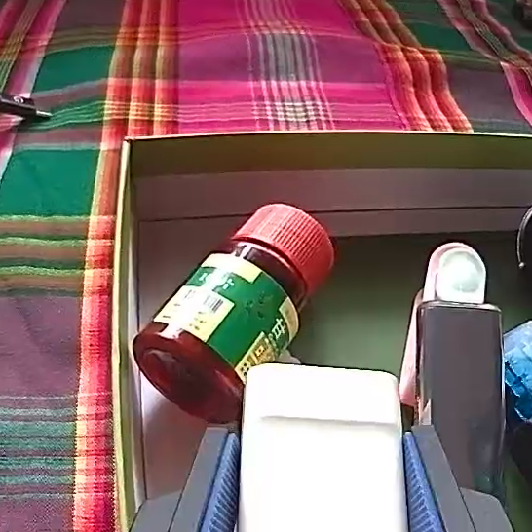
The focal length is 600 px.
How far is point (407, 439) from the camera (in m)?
0.115
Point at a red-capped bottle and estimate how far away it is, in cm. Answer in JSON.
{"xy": [228, 320], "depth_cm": 13.6}
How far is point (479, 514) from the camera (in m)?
0.092
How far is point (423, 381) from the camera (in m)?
0.140
